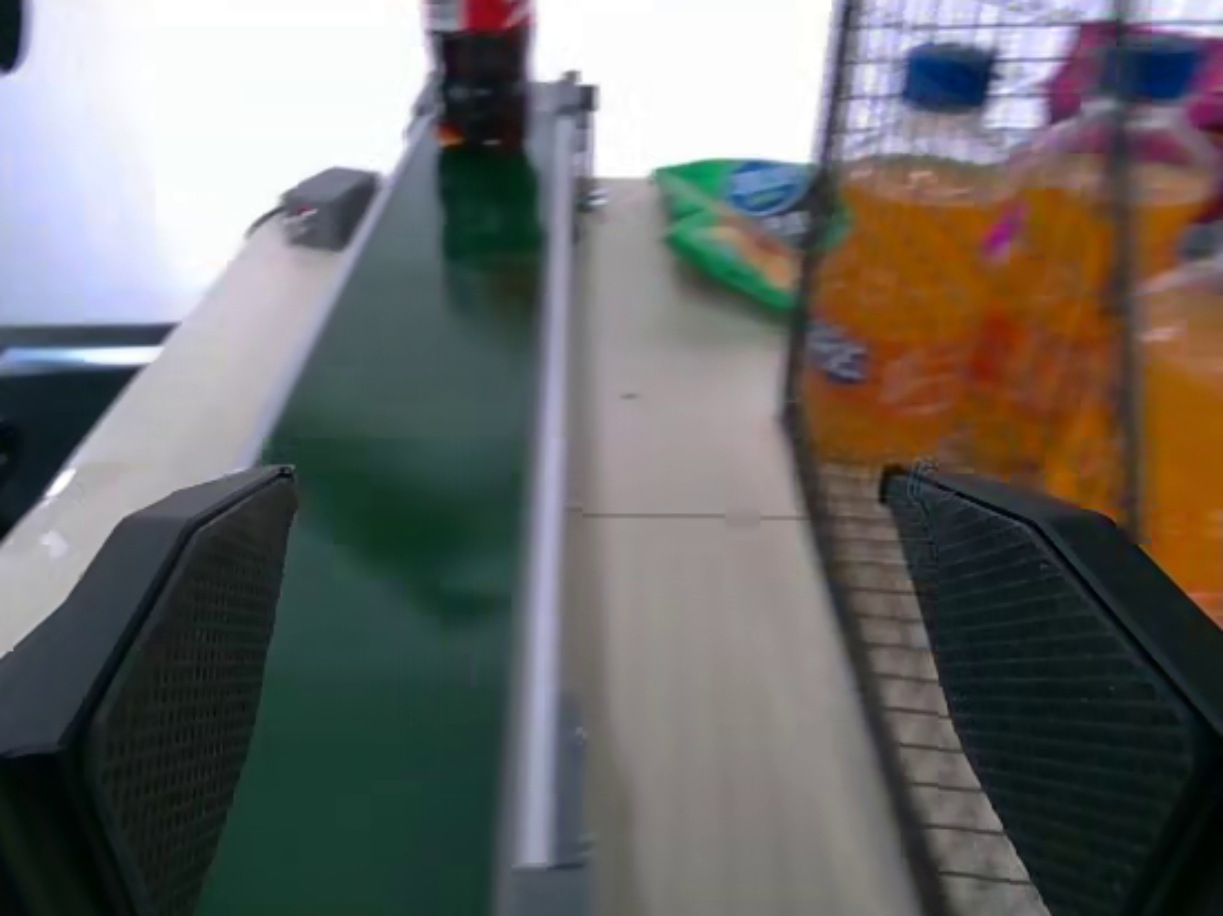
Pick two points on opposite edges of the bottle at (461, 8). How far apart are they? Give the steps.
True span ≈ 5.7 cm
Opposite edges: (424, 10), (529, 7)
Span in the image = sqrt((529 - 424)^2 + (10 - 7)^2) = 105 px
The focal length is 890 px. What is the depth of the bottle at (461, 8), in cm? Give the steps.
Depth = focal length * true span / span in the image = 890 * 5.7 / 105 = 48.3 cm
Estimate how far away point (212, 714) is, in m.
0.076
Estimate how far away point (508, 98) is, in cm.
50.5
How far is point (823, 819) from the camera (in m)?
0.239
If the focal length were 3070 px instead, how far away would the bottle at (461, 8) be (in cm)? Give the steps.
Depth = focal length * true span / span in the image = 3070 * 5.7 / 105 = 166.7 cm
